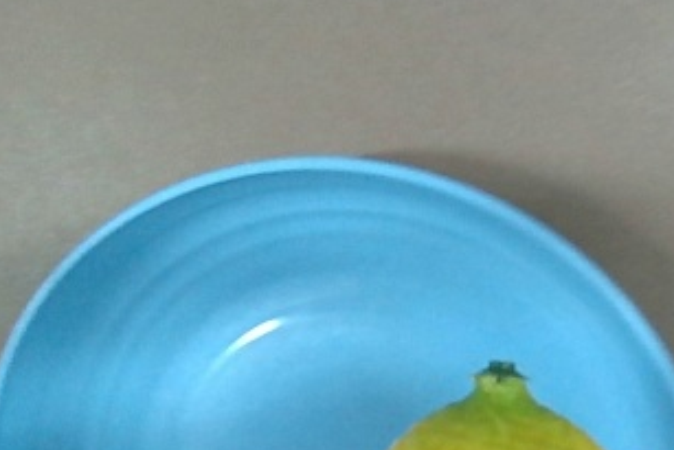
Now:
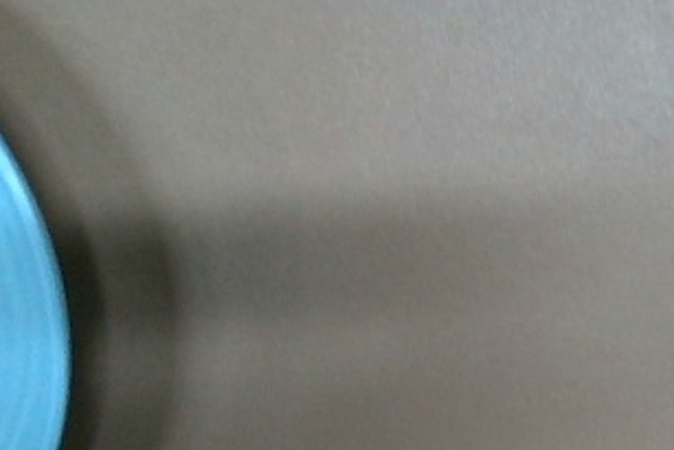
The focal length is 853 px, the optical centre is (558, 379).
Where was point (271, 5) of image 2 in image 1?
out of view
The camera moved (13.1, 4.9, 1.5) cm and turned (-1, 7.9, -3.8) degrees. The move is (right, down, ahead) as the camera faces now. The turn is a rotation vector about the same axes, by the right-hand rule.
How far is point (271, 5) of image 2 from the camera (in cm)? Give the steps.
Match in image 1: out of view, so can't triangulate
Depth: about 21.4 cm
